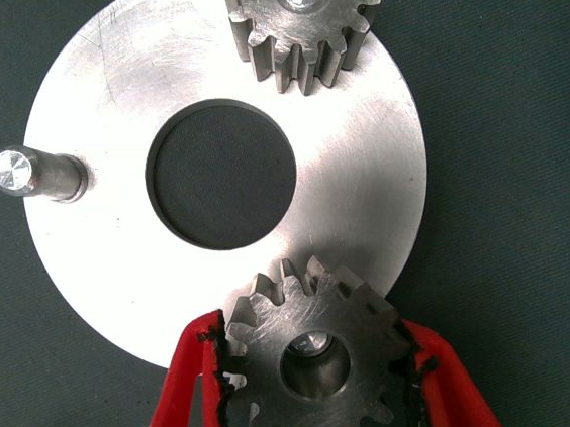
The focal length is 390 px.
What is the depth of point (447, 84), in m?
0.134
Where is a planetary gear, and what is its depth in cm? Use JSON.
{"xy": [338, 353], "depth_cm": 9.1}
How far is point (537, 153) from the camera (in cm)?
13.4
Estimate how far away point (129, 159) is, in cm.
13.0
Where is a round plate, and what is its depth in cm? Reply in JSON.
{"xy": [156, 56], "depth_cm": 12.8}
